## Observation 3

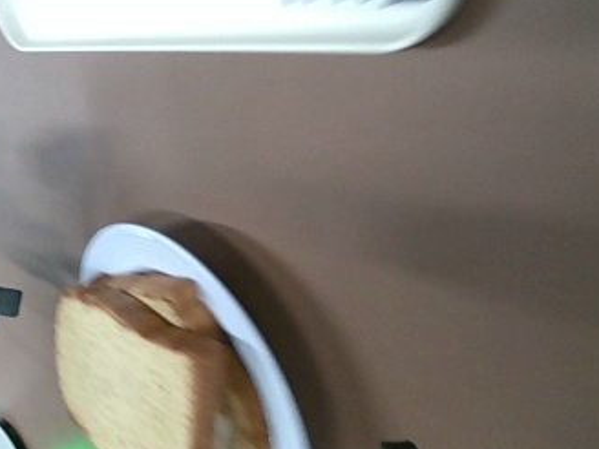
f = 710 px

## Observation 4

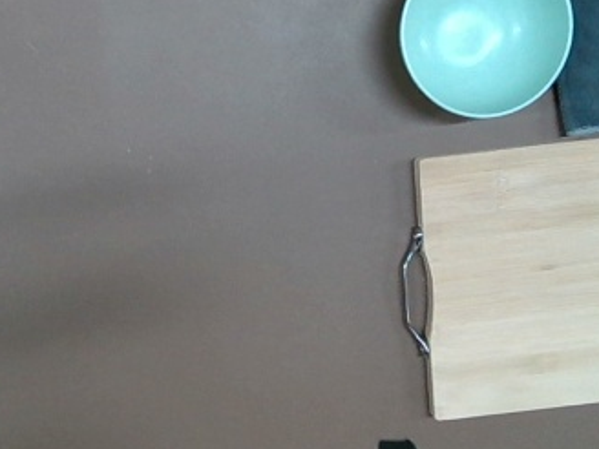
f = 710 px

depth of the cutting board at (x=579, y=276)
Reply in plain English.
64.6 centimeters from the camera.
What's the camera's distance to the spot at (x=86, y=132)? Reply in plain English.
57.6 centimeters or so.
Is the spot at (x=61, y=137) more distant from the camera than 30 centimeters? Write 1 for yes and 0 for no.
1
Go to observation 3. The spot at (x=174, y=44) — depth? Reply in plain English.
37.0 centimeters from the camera.
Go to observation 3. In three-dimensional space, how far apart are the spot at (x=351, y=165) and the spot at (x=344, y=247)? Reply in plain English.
Straight line: 4.3 centimeters.
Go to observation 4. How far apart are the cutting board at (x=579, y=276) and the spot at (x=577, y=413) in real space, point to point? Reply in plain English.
It's about 13.2 centimeters.
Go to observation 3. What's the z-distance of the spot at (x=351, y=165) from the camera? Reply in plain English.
Approximately 31.5 centimeters.
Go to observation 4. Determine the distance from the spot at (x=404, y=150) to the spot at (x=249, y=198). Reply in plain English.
Estimated: 13.8 centimeters.
